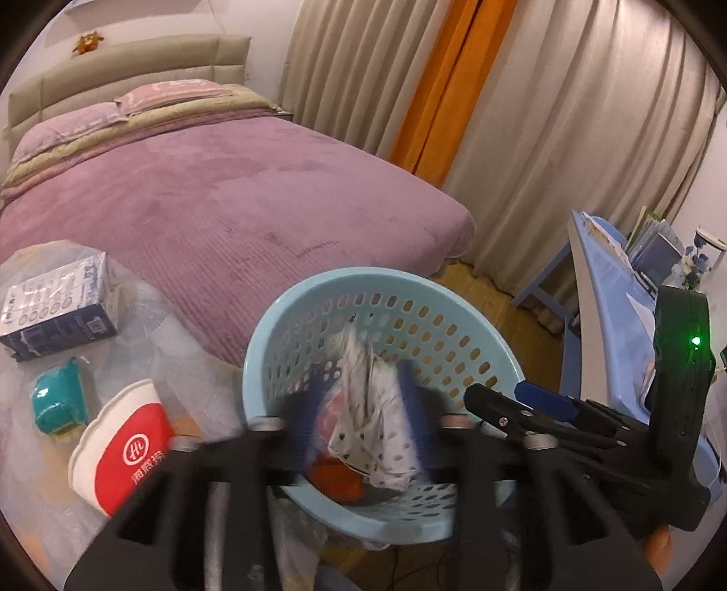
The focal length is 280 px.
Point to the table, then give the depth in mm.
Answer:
(150, 318), 167 mm

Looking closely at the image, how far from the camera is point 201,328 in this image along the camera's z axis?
1.225ft

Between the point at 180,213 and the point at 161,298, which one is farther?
the point at 180,213

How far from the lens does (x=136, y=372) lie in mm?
138

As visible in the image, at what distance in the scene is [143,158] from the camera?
0.708 metres

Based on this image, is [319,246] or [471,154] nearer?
[319,246]

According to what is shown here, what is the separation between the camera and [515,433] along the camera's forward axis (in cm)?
10.5

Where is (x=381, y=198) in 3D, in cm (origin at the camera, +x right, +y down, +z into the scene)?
(5.7, -32.6, 84.2)

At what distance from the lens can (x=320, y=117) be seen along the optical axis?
1.747 meters

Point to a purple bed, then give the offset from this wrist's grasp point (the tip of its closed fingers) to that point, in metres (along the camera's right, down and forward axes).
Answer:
(226, 191), offset (-0.367, -0.332, 0.517)

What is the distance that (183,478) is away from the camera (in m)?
0.055

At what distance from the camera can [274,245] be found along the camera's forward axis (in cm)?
54.5

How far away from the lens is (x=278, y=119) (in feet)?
4.473

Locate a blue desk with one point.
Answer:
[609, 272]

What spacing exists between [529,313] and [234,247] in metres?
1.692

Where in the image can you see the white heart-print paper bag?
(373, 409)

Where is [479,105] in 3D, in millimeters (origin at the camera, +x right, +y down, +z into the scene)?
(640, -1091, 1174)

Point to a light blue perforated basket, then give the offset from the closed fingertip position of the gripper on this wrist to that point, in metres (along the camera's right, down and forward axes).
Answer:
[291,328], offset (-0.067, -0.011, 0.122)

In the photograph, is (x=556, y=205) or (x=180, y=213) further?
(x=556, y=205)

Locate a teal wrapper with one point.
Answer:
[57,402]

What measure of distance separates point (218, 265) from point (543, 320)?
5.765 ft

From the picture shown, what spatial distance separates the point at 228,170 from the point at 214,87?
1004 mm

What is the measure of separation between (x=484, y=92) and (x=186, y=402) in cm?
174.6
